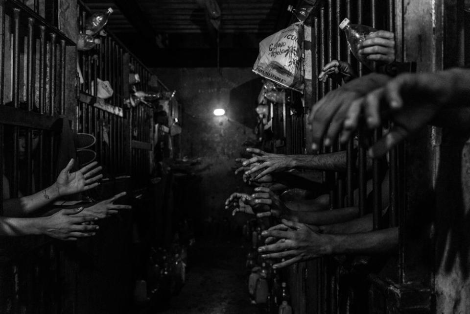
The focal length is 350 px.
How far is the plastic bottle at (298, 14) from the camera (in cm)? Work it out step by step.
Edge pixels: (287, 10), (308, 14)
Physical size: about 24.2 cm
Size in the image = sqrt((308 - 287)^2 + (14 - 10)^2) = 21 px
Distance = focal length * physical size / size in the image = 350 * 24.2 / 21 = 403.3 cm
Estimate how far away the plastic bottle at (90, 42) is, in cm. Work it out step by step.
Edge pixels: (76, 42), (101, 42)
Physical size: about 26.0 cm
Size in the image = 101 - 76 = 25 px
Distance = focal length * physical size / size in the image = 350 * 26.0 / 25 = 364.0 cm
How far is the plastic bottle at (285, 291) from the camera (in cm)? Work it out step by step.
Edge pixels: (284, 281), (285, 301)
Physical size: about 26.1 cm
Size in the image = sqrt((285 - 284)^2 + (301 - 281)^2) = 20 px
Distance = focal length * physical size / size in the image = 350 * 26.1 / 20 = 456.8 cm
